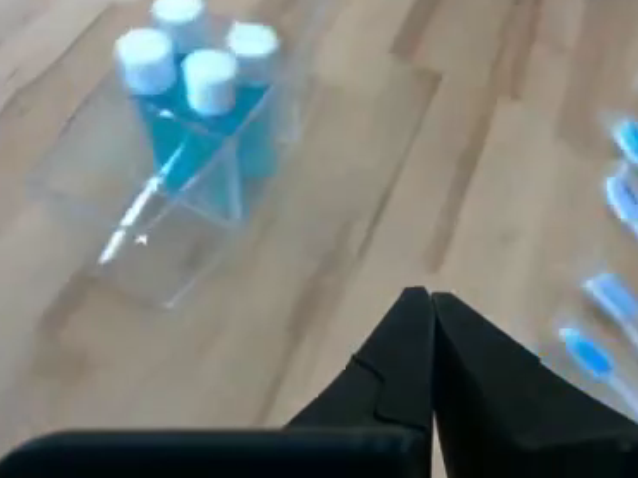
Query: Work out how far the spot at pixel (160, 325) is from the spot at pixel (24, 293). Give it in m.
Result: 0.071 metres
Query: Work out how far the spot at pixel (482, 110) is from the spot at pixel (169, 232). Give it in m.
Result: 0.230 metres
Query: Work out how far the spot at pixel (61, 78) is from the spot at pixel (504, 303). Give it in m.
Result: 0.314 metres
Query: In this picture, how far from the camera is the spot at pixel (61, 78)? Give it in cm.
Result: 37.4 centimetres
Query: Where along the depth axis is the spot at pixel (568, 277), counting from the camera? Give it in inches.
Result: 12.9 inches
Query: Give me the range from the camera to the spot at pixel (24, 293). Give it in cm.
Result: 30.3 centimetres
